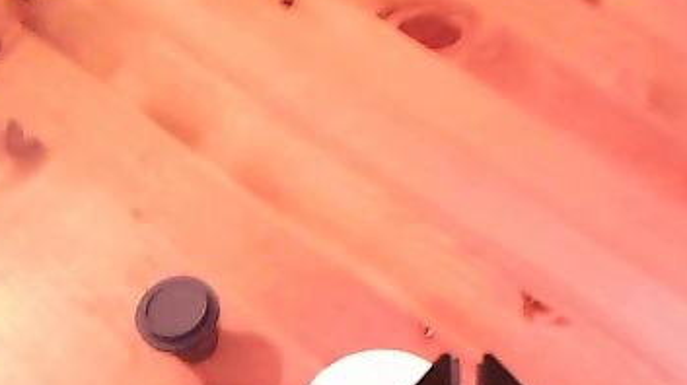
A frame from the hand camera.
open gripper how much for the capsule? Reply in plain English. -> 36 millimeters or so.
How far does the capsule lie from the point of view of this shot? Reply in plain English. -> 399 millimeters, roughly.
